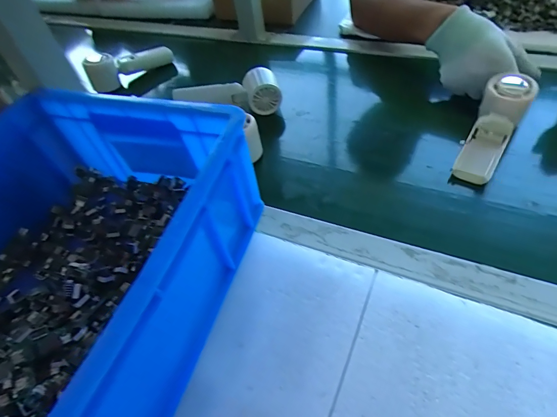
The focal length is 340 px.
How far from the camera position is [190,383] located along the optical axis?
27.5 centimetres

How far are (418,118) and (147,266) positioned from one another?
685 mm

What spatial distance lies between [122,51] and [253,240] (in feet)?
3.12

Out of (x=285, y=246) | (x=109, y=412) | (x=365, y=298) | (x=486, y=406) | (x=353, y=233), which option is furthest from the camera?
(x=353, y=233)

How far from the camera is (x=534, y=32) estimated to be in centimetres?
59.0

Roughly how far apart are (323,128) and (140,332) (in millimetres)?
802

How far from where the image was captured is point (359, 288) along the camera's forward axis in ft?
1.01

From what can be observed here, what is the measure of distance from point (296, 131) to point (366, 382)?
753 millimetres

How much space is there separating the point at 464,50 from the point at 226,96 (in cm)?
34.5

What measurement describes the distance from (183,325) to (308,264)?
0.13m

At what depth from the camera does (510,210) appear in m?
0.38

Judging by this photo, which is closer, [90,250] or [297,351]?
[297,351]

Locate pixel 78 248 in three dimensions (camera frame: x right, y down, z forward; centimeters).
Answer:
(-20.7, 4.1, 35.5)

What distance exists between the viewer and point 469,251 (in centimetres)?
36.0

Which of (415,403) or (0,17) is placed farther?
(0,17)

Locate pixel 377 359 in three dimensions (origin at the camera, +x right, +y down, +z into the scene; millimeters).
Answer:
(78, 119, 270)

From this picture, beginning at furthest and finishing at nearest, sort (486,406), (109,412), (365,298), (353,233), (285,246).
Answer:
(353,233) → (285,246) → (365,298) → (486,406) → (109,412)

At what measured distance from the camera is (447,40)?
48.4cm

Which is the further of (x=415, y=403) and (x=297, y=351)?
(x=297, y=351)

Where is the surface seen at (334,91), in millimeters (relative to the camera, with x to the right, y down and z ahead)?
(147, -305, 896)

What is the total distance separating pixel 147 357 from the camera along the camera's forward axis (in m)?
0.22

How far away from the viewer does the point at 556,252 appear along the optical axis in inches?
13.61

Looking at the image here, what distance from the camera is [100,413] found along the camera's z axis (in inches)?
7.36
